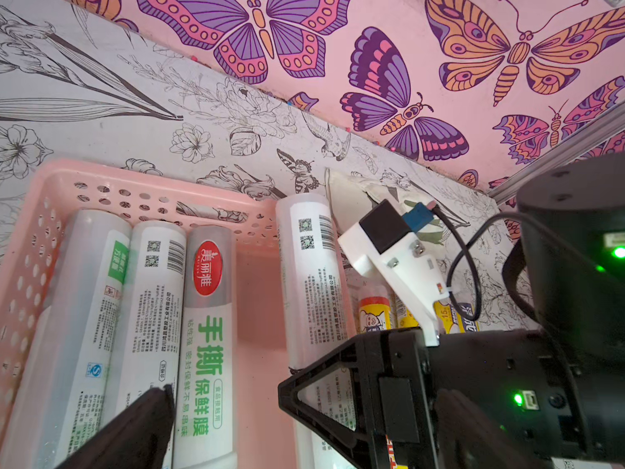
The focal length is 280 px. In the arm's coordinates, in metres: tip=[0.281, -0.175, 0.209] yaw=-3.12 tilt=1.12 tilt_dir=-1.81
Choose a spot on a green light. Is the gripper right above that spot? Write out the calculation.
Green light: pixel (621, 253)
Going straight down, the gripper lands at: (211, 426)
Gap right in the image ≈ 0.079 m
Gap up in the image ≈ 0.038 m
Image right, in the arm's axes = (cos(yaw), sin(yaw)) = (cos(-3.12), sin(-3.12)) = (-1.000, -0.022)
Image up, in the arm's axes = (-sin(yaw), cos(yaw)) = (0.022, -1.000)
Move = gap right × image right + gap up × image up = 0.079 × (-1.000, -0.022) + 0.038 × (0.022, -1.000) = (-0.078, -0.040) m
Target = tip + move = (0.281, -0.175) + (-0.078, -0.040) = (0.203, -0.215) m
Distance to move = √((-0.078)² + (-0.040)²) = 0.088 m
Lined up (within 0.02 m)? 0.088 ≥ 0.02, so no
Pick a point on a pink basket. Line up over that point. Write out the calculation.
Pink basket: pixel (72, 185)
Going straight down, the gripper lands at: (211, 426)
Gap right in the image ≈ -0.135 m
Gap up in the image ≈ 0.147 m
Image right, in the arm's axes = (cos(yaw), sin(yaw)) = (cos(-3.12), sin(-3.12)) = (-1.000, -0.022)
Image up, in the arm's axes = (-sin(yaw), cos(yaw)) = (0.022, -1.000)
Move = gap right × image right + gap up × image up = -0.135 × (-1.000, -0.022) + 0.147 × (0.022, -1.000) = (0.138, -0.144) m
Target = tip + move = (0.281, -0.175) + (0.138, -0.144) = (0.419, -0.319) m
Distance to move = √(0.138² + (-0.144)²) = 0.199 m
Already lined up (within 0.02 m)? 0.199 ≥ 0.02, so no
